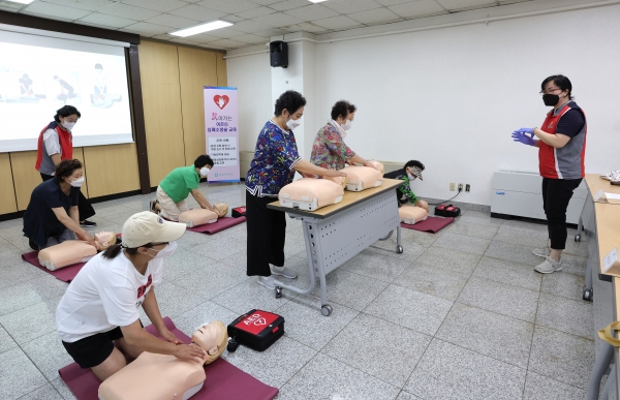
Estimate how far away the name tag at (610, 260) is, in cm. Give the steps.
Edges: (613, 247), (613, 273)
Actual span ≈ 10.3 cm
Apparent span = 273 − 247 = 26 px
Focal length ≈ 360 px
Depth = focal length × actual span ÷ apparent span = 360 × 10.3 ÷ 26 = 142.6 cm
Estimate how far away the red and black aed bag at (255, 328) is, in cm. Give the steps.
Edges: (227, 330), (284, 330)
Actual span ≈ 34.5 cm
Apparent span = 284 − 227 = 57 px
Depth = focal length × actual span ÷ apparent span = 360 × 34.5 ÷ 57 = 217.9 cm
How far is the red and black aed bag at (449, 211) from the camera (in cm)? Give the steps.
Edges: (434, 209), (460, 211)
Actual span ≈ 35.4 cm
Apparent span = √((460 − 434)² + (211 − 209)²) = 26 px
Depth = focal length × actual span ÷ apparent span = 360 × 35.4 ÷ 26 = 490.2 cm
